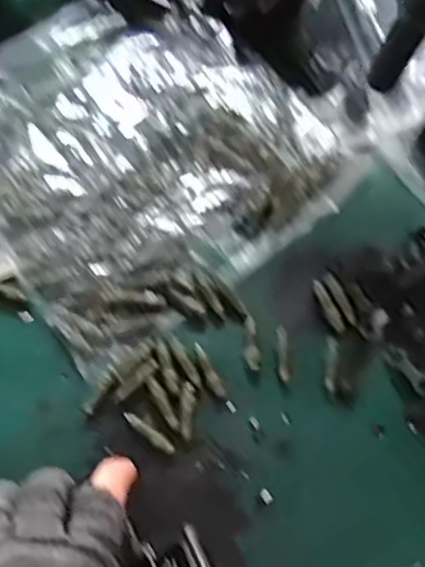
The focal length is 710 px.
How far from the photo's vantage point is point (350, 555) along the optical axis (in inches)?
13.25

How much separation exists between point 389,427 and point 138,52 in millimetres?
254

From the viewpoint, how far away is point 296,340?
375 millimetres

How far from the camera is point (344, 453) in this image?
356 millimetres

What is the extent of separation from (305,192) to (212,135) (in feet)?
0.198

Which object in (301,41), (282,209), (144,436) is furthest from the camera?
(301,41)

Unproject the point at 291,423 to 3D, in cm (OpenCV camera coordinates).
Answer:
(4.0, 7.2, 36.1)

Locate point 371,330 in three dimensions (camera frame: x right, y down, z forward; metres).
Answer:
(0.083, 0.025, 0.373)

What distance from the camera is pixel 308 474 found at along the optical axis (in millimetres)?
353

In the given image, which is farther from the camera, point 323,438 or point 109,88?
point 109,88

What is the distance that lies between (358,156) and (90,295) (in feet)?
0.555

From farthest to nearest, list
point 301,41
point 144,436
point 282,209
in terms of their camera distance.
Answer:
point 301,41
point 282,209
point 144,436

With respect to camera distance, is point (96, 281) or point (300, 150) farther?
point (300, 150)

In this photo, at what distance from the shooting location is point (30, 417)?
361mm

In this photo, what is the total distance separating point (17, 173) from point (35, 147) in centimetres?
1.9

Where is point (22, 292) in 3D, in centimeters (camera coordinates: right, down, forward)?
(-10.1, 0.5, 37.8)

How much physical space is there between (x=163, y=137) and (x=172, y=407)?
0.489 ft

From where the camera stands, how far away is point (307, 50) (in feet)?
1.437

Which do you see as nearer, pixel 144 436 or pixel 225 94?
pixel 144 436

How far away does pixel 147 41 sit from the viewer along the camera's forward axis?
1.408 feet

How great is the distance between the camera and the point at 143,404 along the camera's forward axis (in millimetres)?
356

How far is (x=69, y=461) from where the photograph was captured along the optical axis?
0.345 metres

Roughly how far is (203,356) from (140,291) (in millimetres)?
47
